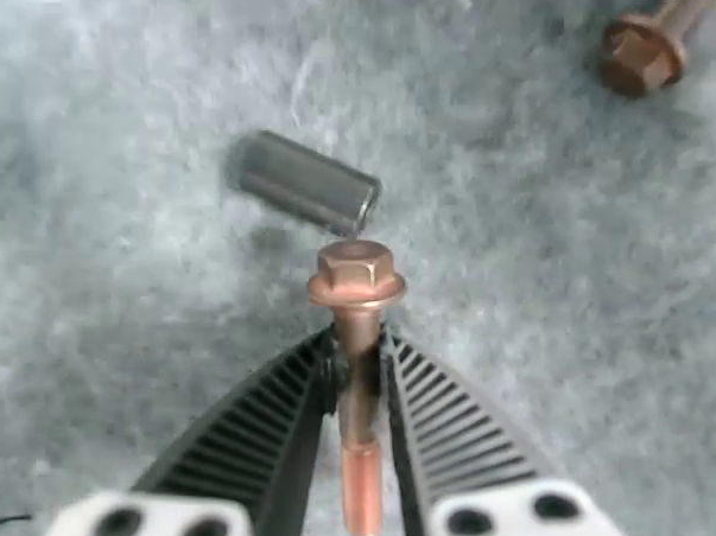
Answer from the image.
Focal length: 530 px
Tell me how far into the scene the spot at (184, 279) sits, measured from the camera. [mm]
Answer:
154 mm
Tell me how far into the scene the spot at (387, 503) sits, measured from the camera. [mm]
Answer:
149 mm
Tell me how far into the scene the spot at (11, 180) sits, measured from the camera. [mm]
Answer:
160 mm
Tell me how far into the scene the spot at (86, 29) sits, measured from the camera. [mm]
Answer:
150 mm
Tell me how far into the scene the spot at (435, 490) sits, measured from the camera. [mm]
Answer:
79 mm
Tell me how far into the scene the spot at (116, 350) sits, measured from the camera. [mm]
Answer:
159 mm
